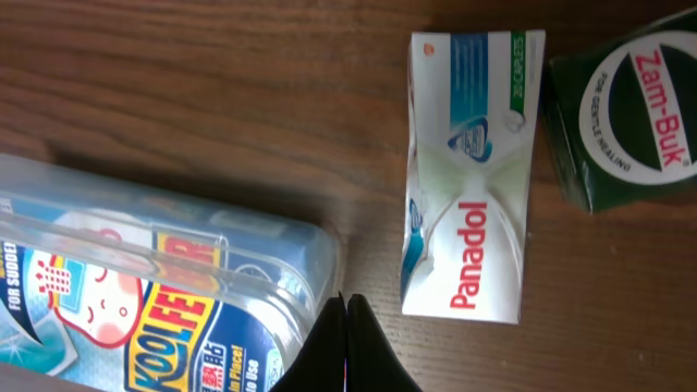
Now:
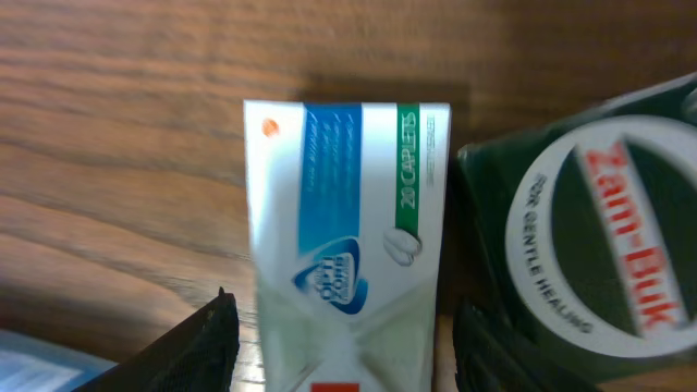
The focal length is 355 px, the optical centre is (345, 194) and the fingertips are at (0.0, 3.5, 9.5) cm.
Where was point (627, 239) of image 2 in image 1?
[658, 110]
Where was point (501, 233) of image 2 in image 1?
[576, 110]
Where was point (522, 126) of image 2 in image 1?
[590, 42]
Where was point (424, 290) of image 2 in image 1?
[525, 148]
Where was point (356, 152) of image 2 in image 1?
[484, 63]
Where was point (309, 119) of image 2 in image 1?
[454, 43]
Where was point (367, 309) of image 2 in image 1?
[491, 159]
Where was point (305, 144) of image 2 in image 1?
[451, 59]
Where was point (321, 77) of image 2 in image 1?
[441, 16]
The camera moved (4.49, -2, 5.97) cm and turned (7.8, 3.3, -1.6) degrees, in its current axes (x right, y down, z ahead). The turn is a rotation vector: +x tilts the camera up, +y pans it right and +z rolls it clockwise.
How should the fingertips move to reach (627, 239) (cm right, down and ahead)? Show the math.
Match in image 1: (658, 110)
Lens distortion: small
With the camera's turn undone = (658, 110) rotated by (-7.8, -3.3, 1.6) degrees = (619, 170)
Shift in y = 170 - 239 = -69 px
Pixels from centre = 170 - 194 = -24 px
Depth = (focal length * move down - pixels from centre * move ahead) / shift = (355 * (-2) - (-24) * 5.97) / (-69) = (-710 - (-143.28)) / (-69) = -566.72 / (-69) = 8.2 cm
Right of the camera = (x - centre x) * depth / focal length = (627 - 345) * 8.2 / 355 = 6.5 cm
Down from the camera = (y - centre y) * depth / focal length = (239 - 194) * 8.2 / 355 = 1.0 cm
Offset = (right, down, depth) - fingertips = (6.5, 1.0, 8.2) - (0.0, 3.5, 9.5) = (6.5, -2.5, -1.3) cm
If I closed now, would that point be between the fingertips? no
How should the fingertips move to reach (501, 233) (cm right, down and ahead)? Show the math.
Match in image 1: (576, 110)
Lens distortion: small
With the camera's turn undone = (576, 110) rotated by (-7.8, -3.3, 1.6) degrees = (545, 168)
Shift in y = 168 - 233 = -65 px
Pixels from centre = 168 - 194 = -26 px
Depth = (focal length * move down - pixels from centre * move ahead) / shift = (355 * (-2) - (-26) * 5.97) / (-65) = (-710 - (-155.22)) / (-65) = -554.78 / (-65) = 8.5 cm
Right of the camera = (x - centre x) * depth / focal length = (501 - 345) * 8.5 / 355 = 3.7 cm
Down from the camera = (y - centre y) * depth / focal length = (233 - 194) * 8.5 / 355 = 0.9 cm
Offset = (right, down, depth) - fingertips = (3.7, 0.9, 8.5) - (0.0, 3.5, 9.5) = (3.7, -2.6, -1.0) cm
If I closed now, would that point be between the fingertips? no
